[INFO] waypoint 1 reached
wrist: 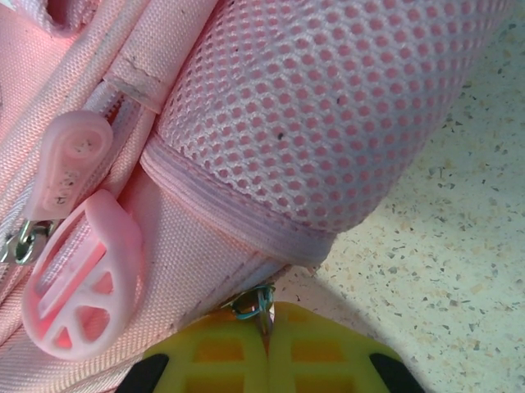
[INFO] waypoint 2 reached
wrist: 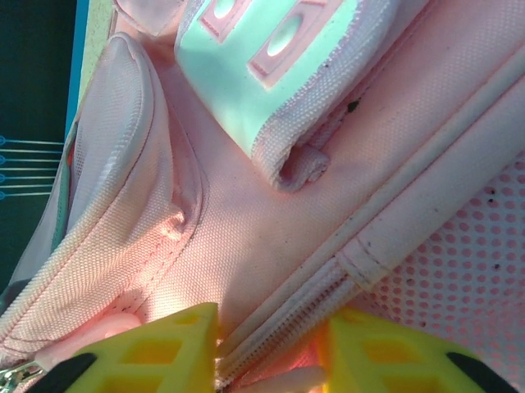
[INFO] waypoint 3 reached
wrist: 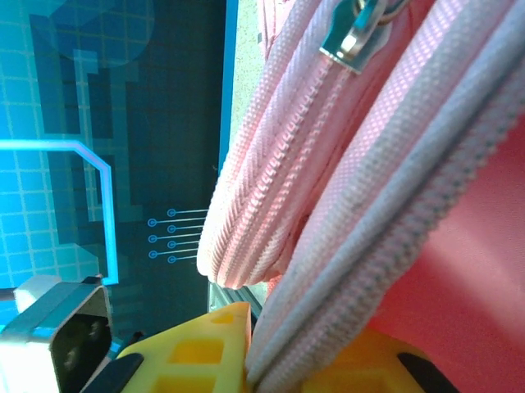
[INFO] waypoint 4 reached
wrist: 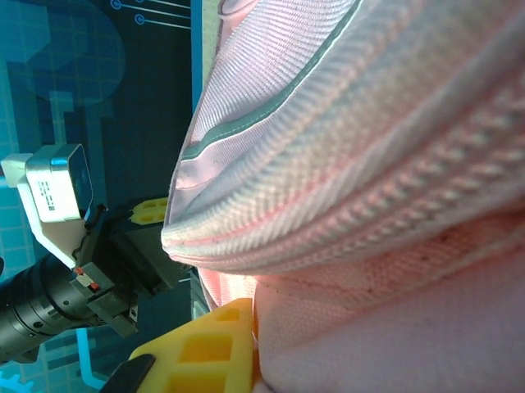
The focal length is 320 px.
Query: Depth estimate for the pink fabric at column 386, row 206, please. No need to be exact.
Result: 2 inches
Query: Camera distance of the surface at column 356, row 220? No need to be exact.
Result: 2 inches
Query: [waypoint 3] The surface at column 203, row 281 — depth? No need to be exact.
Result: 30 inches
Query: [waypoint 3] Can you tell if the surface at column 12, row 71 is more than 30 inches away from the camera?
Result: no
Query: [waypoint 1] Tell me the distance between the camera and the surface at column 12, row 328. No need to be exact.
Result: 3 inches
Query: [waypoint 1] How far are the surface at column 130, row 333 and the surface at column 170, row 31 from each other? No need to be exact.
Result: 3 inches
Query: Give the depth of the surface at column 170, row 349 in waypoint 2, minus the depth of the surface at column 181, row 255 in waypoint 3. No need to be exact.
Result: -25 inches
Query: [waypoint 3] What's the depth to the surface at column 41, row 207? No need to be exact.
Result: 22 inches
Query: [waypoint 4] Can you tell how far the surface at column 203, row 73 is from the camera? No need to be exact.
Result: 23 inches
